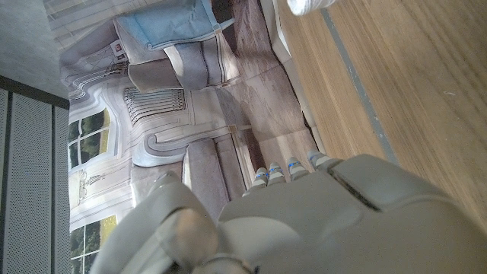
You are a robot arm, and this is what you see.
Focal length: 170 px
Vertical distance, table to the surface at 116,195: 607 millimeters
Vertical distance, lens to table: 151 millimeters
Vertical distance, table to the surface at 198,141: 337 millimeters
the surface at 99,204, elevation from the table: 678 millimeters
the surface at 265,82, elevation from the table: 106 millimeters
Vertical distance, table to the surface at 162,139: 436 millimeters
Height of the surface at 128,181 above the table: 561 millimeters
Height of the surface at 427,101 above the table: 0 millimeters
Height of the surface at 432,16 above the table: 0 millimeters
